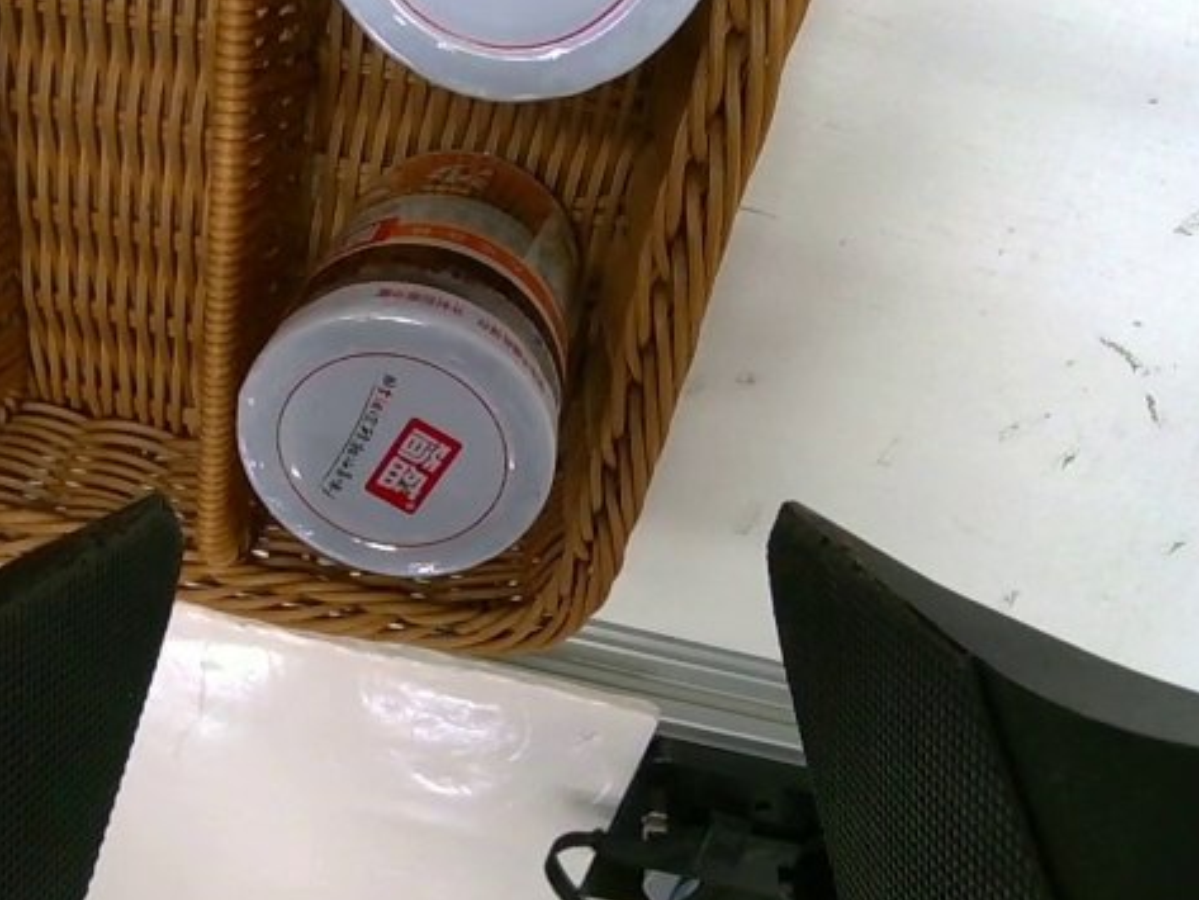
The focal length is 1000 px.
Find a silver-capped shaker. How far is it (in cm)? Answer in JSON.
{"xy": [399, 437], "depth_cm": 18.6}
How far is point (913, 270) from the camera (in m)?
0.267
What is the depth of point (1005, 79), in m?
0.239
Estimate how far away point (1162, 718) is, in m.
0.070
